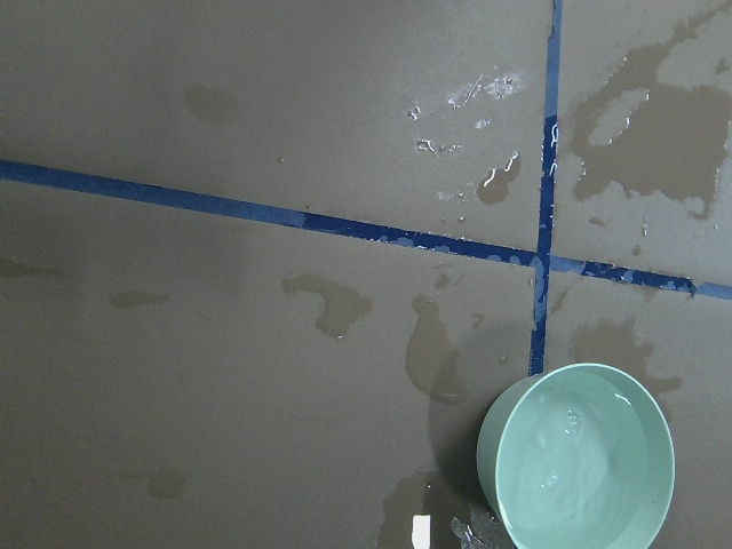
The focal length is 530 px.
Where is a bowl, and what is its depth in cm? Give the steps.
Pixel: (575, 446)
Opposite edges: (477, 456), (673, 456)
Size in the image = 673 - 477 = 196 px
Real size ≈ 11.9 cm
Distance from the camera = focal length × real size / size in the image = 530 × 11.9 / 196 = 32.2 cm
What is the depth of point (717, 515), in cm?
37.4
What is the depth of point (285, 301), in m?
0.304
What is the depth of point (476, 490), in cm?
32.6
